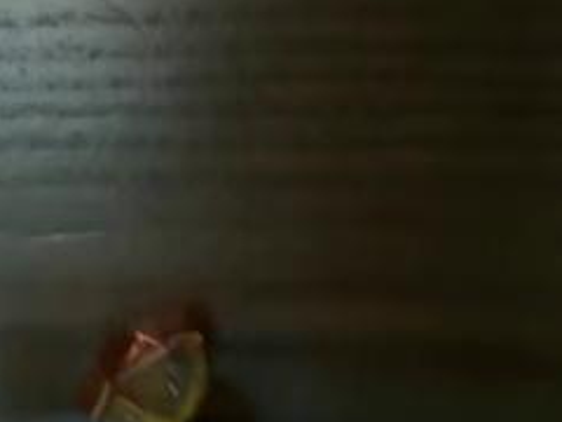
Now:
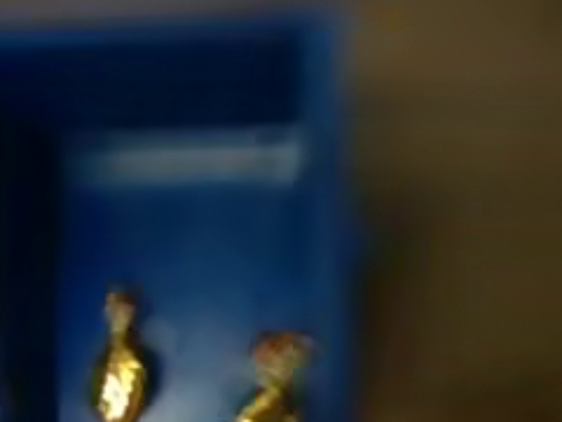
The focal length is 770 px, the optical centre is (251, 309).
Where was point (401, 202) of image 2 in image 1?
out of view
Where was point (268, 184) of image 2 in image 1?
out of view
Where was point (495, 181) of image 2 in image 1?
out of view
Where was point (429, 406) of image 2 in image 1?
out of view
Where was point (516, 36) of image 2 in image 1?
out of view
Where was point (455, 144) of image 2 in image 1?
out of view
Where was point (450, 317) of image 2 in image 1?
out of view
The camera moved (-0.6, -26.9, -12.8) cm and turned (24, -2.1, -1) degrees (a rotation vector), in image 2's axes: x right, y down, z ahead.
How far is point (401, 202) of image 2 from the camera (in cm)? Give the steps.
In image 1: out of view, so can't triangulate
Depth ≈ 25.1 cm
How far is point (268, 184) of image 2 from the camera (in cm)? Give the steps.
In image 1: out of view, so can't triangulate
Depth ≈ 24.9 cm
